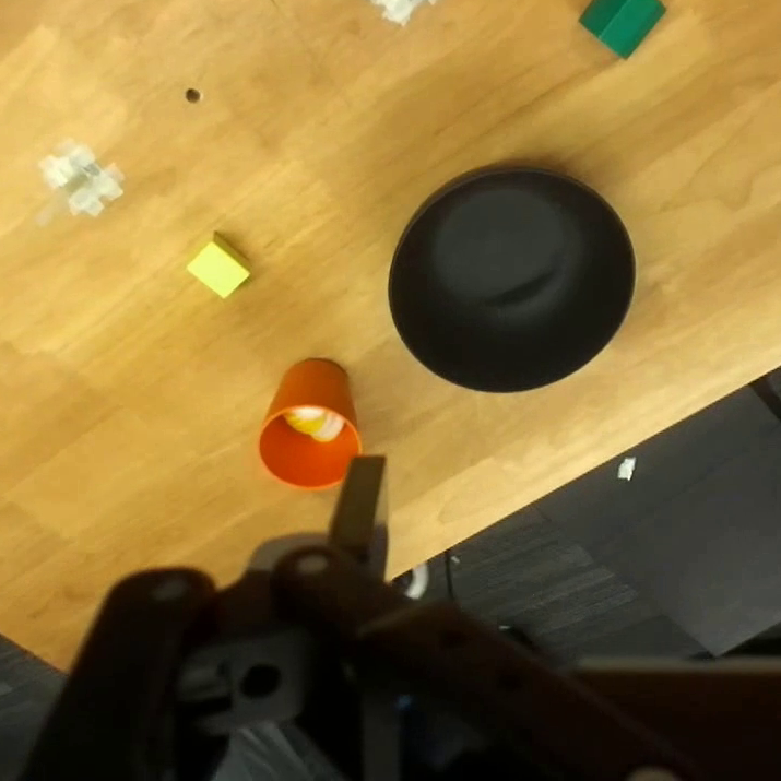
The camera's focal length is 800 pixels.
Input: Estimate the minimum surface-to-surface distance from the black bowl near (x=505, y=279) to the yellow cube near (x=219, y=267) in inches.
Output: 4.1 inches
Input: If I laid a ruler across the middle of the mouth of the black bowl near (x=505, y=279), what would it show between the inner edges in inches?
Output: 6.1 inches
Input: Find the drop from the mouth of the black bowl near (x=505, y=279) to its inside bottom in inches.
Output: 2.2 inches
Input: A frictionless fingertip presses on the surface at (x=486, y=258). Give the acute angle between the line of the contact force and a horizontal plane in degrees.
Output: 89°
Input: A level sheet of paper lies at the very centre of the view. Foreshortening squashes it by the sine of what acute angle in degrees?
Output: 56°
